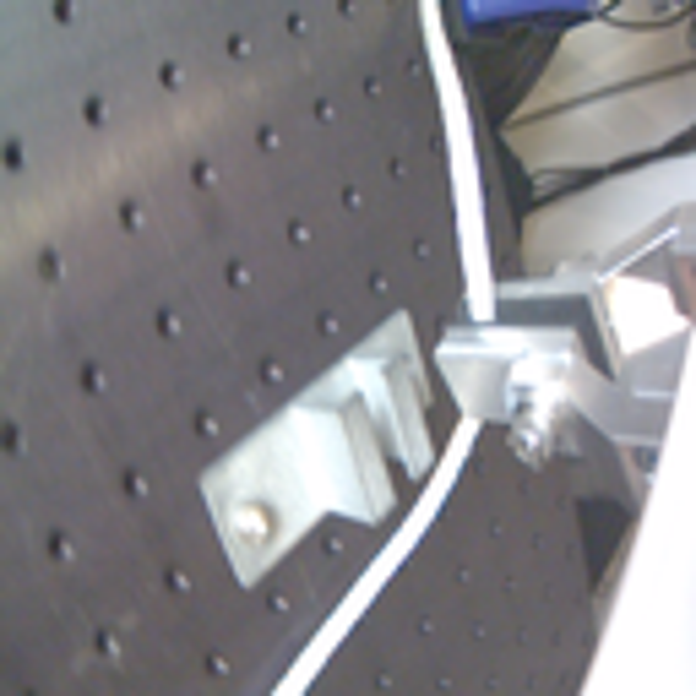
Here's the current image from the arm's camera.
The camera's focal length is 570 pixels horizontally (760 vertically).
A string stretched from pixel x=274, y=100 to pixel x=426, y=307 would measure 0.083 metres.
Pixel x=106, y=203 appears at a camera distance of 0.146 metres.
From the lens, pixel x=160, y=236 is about 0.155 metres away.
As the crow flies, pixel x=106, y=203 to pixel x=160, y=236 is 0.017 metres.
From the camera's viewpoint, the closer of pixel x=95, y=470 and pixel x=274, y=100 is pixel x=95, y=470.
